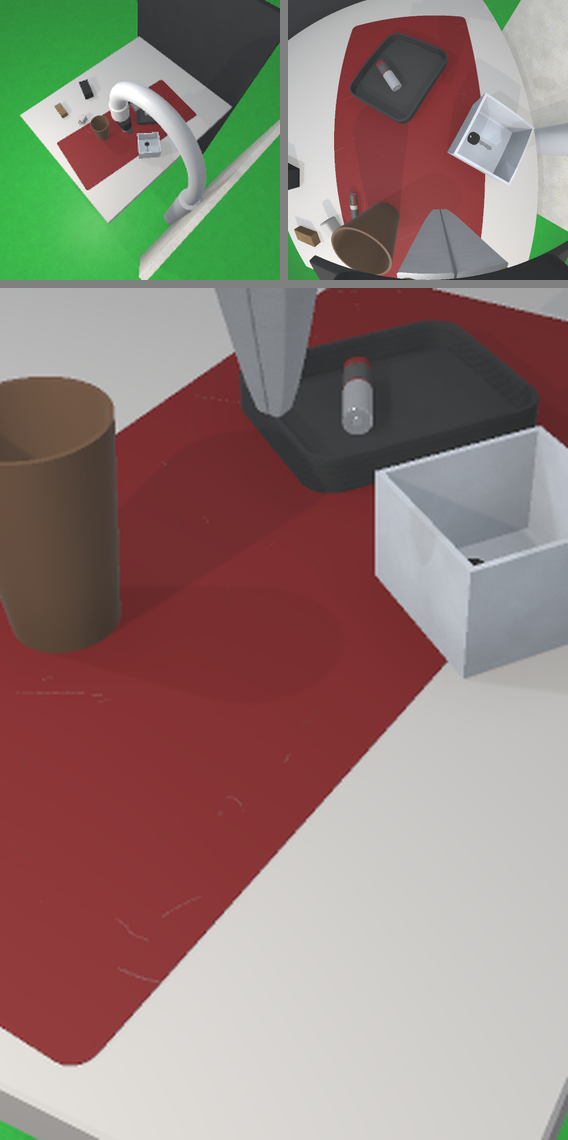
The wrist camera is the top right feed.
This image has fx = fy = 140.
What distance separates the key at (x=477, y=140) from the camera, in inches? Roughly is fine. Around 9 inches.
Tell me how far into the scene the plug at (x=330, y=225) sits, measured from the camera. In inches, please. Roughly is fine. Around 8 inches.
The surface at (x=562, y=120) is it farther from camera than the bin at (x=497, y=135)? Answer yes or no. Yes.
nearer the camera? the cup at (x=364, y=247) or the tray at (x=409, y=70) The cup.
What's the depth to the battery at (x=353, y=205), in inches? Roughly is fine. Around 9 inches.
